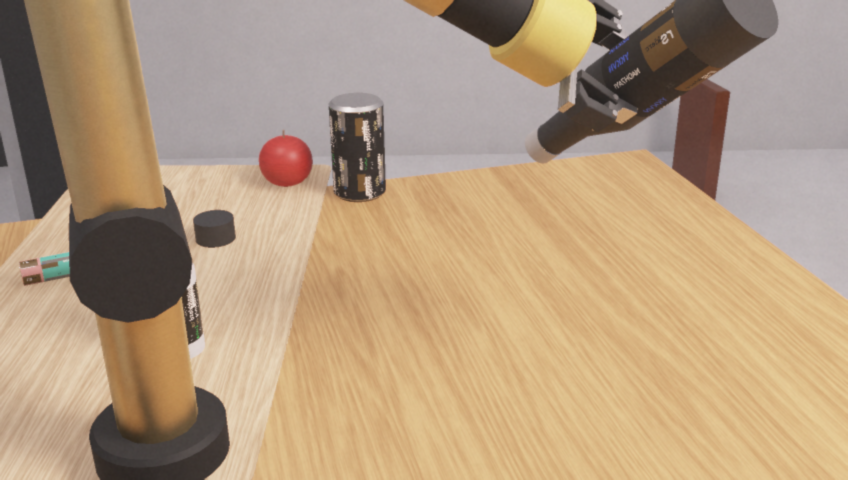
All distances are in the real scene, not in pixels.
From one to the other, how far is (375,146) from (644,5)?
245.3cm

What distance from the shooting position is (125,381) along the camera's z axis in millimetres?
673

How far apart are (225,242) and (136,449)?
0.40m

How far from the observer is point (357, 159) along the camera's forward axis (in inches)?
44.78

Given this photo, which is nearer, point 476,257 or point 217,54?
point 476,257

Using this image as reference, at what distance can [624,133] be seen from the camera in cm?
354.7

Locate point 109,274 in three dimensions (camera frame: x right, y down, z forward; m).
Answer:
(-0.205, 0.022, 0.616)

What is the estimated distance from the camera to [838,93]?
3.49 meters

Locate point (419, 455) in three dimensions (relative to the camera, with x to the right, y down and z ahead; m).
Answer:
(-0.004, 0.168, 0.738)

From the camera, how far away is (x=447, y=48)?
339.2cm

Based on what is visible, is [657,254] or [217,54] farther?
[217,54]

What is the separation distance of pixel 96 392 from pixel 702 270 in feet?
2.02

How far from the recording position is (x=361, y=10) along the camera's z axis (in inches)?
130.99

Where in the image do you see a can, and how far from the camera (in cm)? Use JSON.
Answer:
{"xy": [357, 146], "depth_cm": 113.0}

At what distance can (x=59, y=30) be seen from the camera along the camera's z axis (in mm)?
558

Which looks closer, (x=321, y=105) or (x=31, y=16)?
(x=31, y=16)

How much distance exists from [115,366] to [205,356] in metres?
0.19

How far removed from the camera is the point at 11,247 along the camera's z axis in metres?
1.07

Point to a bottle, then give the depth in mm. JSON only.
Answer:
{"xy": [664, 63], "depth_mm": 674}
